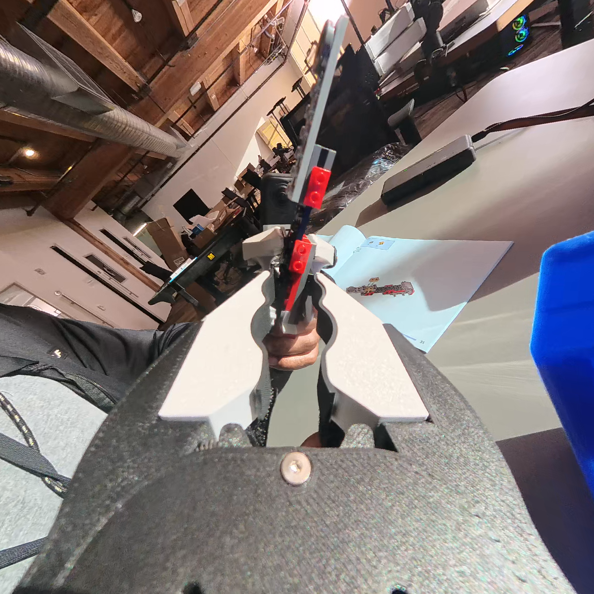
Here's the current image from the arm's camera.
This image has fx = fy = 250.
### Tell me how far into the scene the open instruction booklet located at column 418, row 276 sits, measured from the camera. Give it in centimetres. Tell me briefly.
Maybe 26.2 cm.

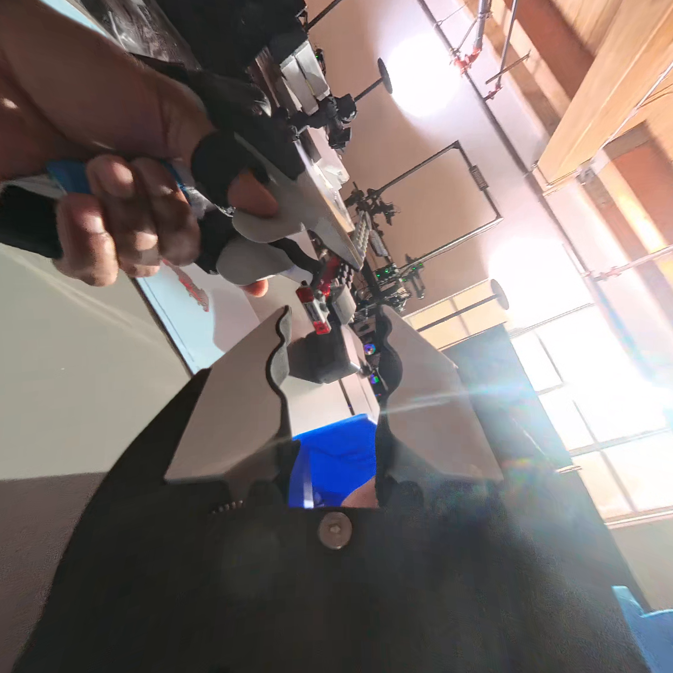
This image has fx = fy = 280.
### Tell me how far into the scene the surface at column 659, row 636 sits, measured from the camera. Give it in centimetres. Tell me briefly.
Maybe 35.3 cm.

